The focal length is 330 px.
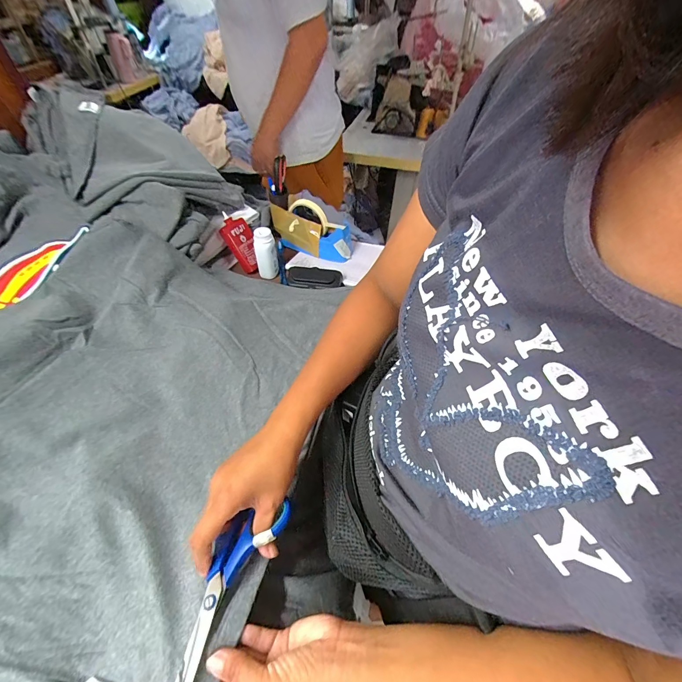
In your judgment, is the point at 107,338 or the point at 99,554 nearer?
the point at 99,554

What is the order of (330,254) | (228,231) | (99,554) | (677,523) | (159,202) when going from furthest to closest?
(330,254)
(228,231)
(159,202)
(99,554)
(677,523)

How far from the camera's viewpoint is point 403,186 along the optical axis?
1507 mm

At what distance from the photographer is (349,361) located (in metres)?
0.36

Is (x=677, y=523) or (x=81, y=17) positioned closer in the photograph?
(x=677, y=523)

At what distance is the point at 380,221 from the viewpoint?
2045mm

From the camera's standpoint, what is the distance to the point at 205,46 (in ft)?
5.47

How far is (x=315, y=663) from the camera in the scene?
23.8cm

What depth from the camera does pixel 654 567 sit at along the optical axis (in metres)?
0.12

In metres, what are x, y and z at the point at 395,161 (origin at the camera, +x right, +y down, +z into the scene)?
(0.224, -0.742, 1.364)

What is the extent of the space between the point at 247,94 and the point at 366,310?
98.9 cm

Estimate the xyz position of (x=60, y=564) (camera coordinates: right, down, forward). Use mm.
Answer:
(-250, 199, 294)

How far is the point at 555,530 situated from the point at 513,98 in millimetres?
228

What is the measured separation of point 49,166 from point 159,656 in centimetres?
71.3

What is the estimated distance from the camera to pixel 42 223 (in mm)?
544

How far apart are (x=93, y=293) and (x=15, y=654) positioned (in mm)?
419

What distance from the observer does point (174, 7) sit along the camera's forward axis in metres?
1.75

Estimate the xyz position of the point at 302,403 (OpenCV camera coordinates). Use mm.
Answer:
(-39, 63, 332)

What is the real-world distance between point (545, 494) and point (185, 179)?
0.69 metres

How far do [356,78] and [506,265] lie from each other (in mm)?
1879

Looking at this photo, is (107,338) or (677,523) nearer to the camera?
(677,523)

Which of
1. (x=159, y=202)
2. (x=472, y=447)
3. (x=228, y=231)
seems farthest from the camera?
(x=228, y=231)

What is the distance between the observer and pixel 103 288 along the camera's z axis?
508 millimetres
